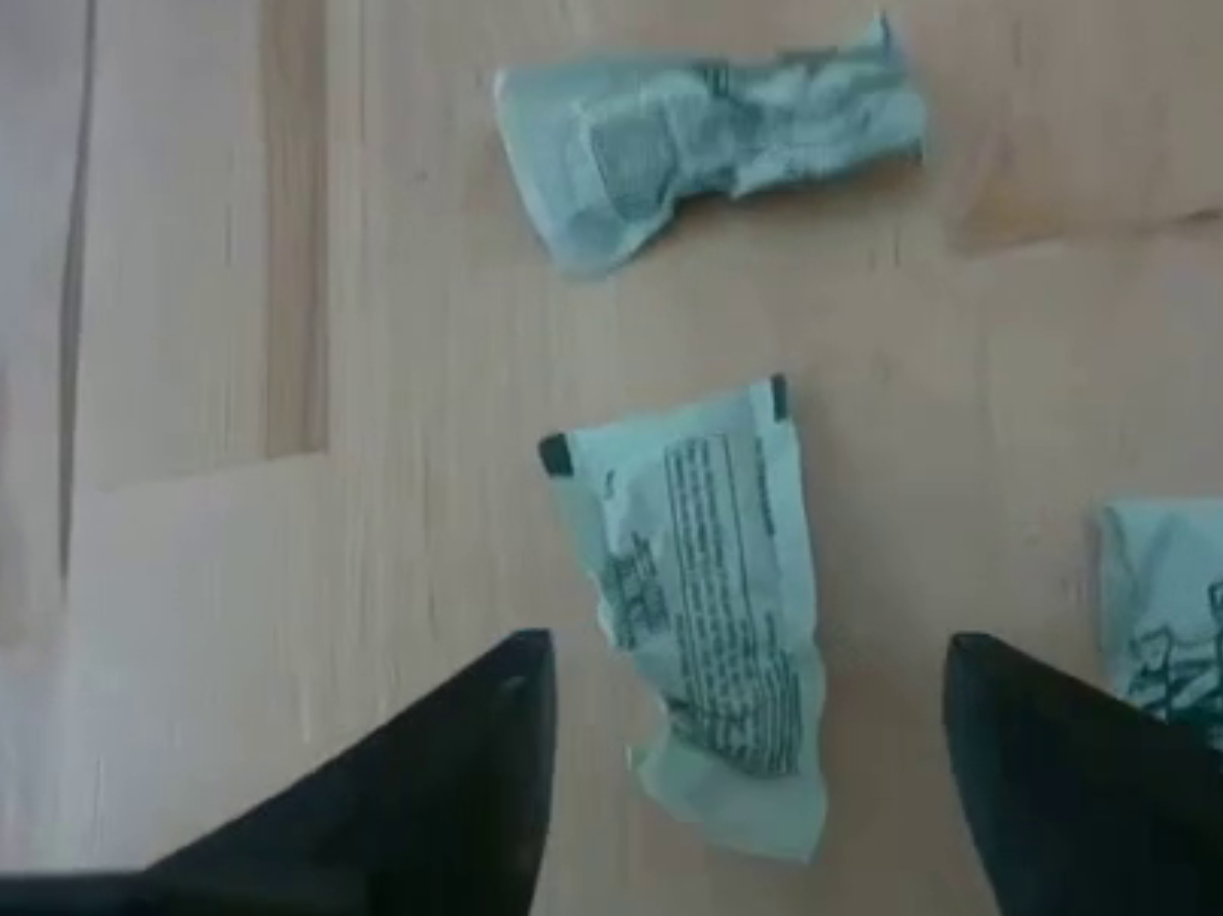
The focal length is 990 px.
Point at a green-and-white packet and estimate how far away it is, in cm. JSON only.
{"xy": [678, 483], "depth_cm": 11.7}
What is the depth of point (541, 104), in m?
0.133
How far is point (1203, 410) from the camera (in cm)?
11.4
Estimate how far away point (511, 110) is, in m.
0.133
